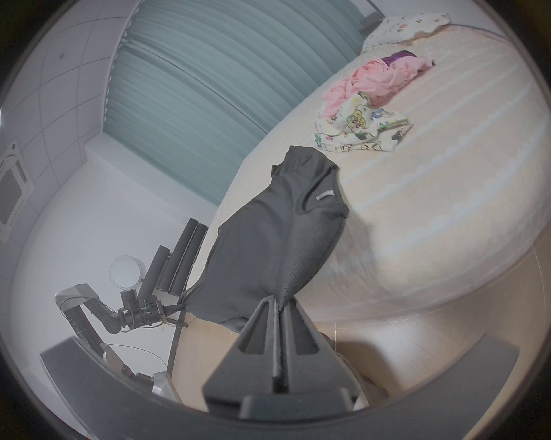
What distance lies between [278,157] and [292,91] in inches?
47.64

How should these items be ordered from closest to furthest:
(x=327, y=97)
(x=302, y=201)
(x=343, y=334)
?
(x=302, y=201)
(x=327, y=97)
(x=343, y=334)

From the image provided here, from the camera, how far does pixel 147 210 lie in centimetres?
184.6

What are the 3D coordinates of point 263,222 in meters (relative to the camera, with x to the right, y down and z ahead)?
(-0.032, 0.005, 0.391)

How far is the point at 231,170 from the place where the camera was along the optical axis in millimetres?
2093

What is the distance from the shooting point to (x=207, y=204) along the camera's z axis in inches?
101.94

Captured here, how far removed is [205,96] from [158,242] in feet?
6.80

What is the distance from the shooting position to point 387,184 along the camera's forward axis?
0.18 m

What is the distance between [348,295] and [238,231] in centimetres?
39.7

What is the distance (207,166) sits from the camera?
2.06 meters

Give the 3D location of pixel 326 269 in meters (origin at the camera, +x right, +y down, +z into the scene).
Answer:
(0.071, 0.069, 0.195)

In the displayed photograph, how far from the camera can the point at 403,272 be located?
12.6cm

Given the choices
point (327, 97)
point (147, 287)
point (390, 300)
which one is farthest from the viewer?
point (147, 287)

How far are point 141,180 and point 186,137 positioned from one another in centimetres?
105.5

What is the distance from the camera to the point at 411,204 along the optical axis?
0.465ft

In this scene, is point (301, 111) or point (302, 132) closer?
point (302, 132)

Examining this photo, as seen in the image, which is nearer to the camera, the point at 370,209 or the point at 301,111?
the point at 370,209

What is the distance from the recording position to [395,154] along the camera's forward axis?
0.616 ft

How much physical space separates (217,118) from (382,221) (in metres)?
1.99

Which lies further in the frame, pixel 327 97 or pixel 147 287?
pixel 147 287

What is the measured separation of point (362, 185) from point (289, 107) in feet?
5.33

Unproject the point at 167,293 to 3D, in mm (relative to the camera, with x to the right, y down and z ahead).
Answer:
(-1574, 1074, 1733)

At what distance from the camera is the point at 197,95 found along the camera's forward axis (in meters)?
1.27
